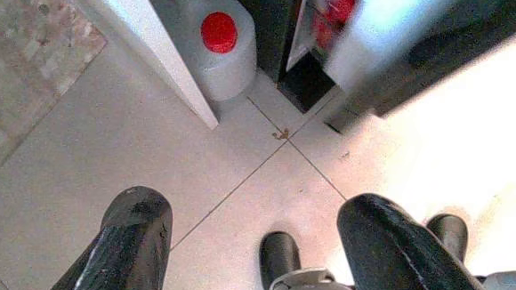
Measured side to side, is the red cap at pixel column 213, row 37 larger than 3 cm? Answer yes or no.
Yes.
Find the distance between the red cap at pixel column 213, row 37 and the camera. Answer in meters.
0.445 m.
